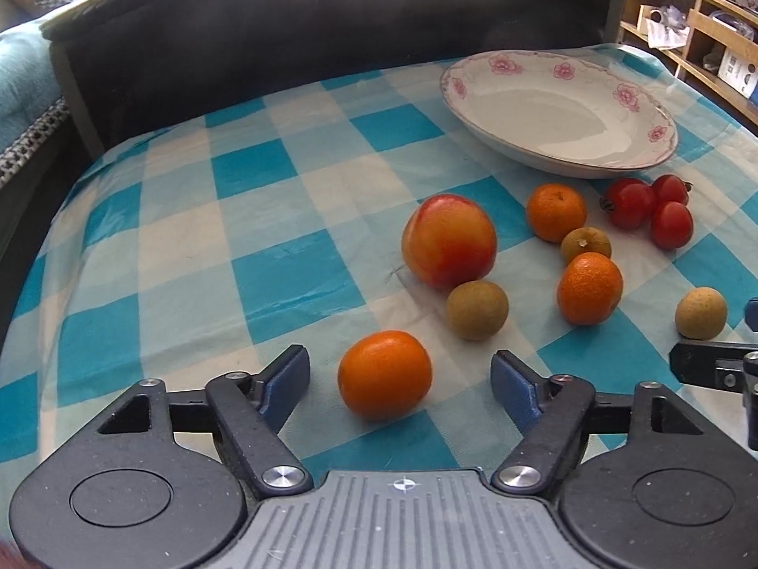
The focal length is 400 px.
The real-world width of the red-orange apple at (448, 238) is close to 4 cm.
The picture puts the red-orange apple at (448, 238) at a depth of 16 cm.
From where the picture was taken, the red cherry tomato at (671, 228) is about 19 cm away.
